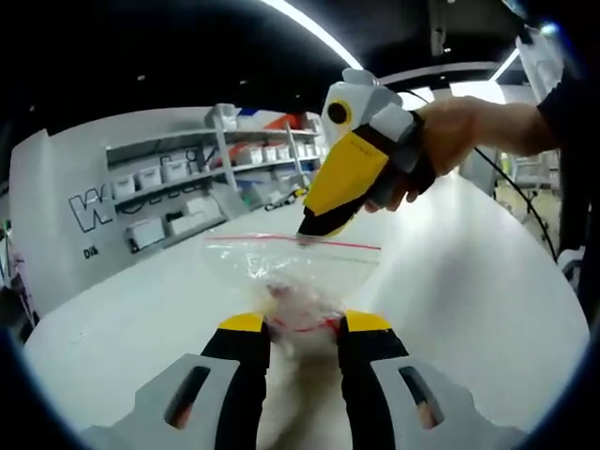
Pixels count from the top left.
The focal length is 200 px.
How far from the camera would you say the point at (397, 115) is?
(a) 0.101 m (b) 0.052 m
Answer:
a
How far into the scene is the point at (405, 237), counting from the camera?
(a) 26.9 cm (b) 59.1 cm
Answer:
a
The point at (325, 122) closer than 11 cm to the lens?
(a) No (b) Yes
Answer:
a
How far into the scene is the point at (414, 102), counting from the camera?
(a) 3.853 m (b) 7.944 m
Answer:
a
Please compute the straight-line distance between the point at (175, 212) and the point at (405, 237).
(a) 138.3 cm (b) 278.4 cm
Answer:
b
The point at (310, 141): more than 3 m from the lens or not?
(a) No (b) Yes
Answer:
b
